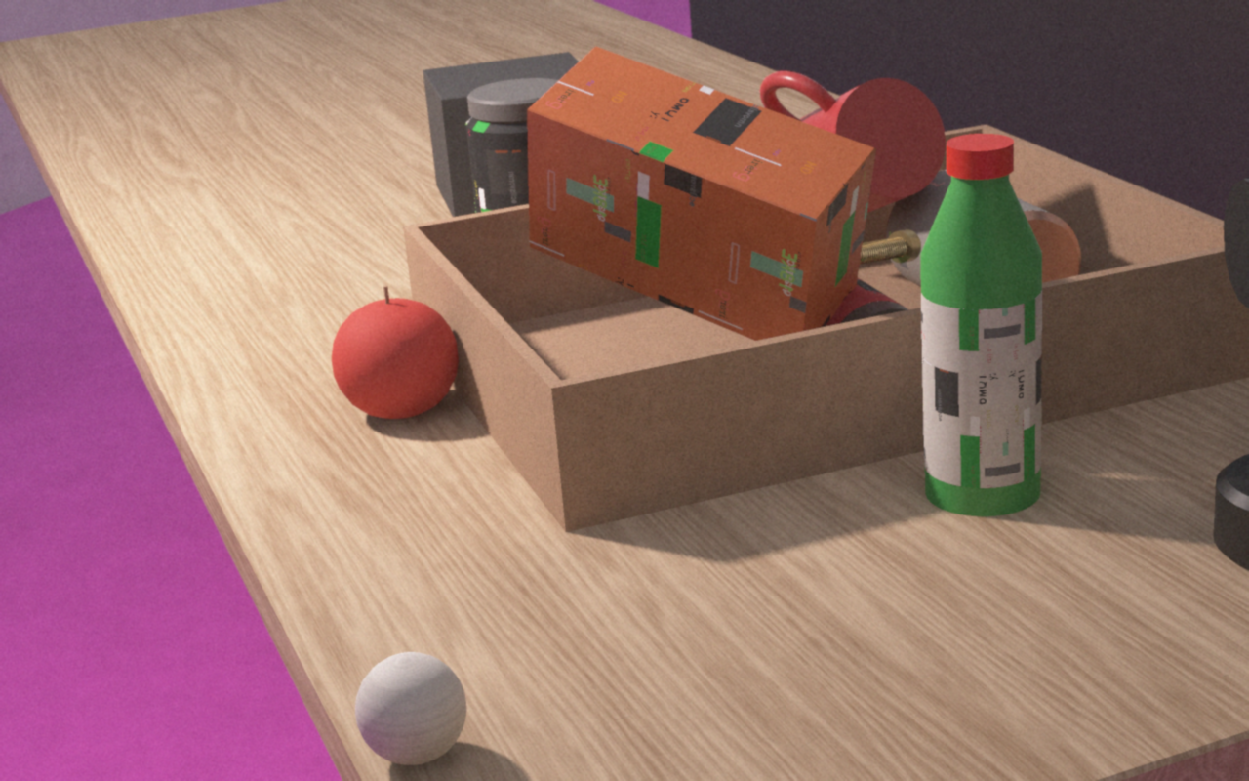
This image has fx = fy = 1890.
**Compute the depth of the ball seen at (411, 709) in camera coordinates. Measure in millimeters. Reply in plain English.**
The ball seen at (411, 709) lies at roughly 706mm from the camera.

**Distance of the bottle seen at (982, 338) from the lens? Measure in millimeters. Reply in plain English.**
The bottle seen at (982, 338) sits 855mm from the camera.

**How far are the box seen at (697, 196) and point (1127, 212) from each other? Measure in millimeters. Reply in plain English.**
The box seen at (697, 196) and point (1127, 212) are 302mm apart.

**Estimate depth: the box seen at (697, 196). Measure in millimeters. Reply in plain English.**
In camera coordinates, the box seen at (697, 196) has a depth of 948mm.

